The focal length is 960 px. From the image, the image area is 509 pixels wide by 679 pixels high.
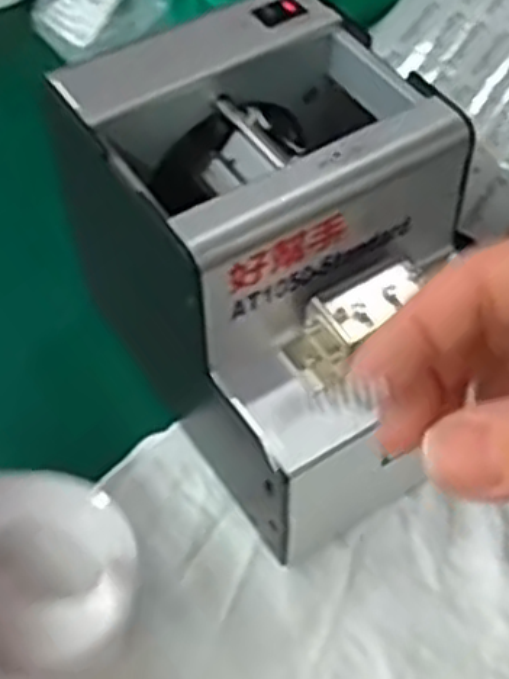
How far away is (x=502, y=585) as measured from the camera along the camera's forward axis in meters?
0.401

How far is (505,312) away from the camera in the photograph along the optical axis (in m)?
0.239

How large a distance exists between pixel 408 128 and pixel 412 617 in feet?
0.647

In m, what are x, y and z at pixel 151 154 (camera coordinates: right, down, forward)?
(-0.043, -0.077, 0.402)

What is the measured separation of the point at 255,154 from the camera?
1.282 feet

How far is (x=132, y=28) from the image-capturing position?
22.89 inches

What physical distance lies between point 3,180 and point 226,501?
0.346 m

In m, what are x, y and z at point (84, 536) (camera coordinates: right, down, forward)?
(-0.061, 0.070, 0.346)

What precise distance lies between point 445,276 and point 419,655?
209mm

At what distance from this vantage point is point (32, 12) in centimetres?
62.4

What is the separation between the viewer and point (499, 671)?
0.383 m

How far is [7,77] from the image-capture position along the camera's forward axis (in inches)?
25.39

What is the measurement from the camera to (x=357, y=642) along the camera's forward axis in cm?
39.3

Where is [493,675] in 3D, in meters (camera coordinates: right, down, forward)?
(0.095, 0.133, 0.382)

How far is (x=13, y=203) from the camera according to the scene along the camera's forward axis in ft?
2.222

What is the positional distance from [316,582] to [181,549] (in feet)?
0.196

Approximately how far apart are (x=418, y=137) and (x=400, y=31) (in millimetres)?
200
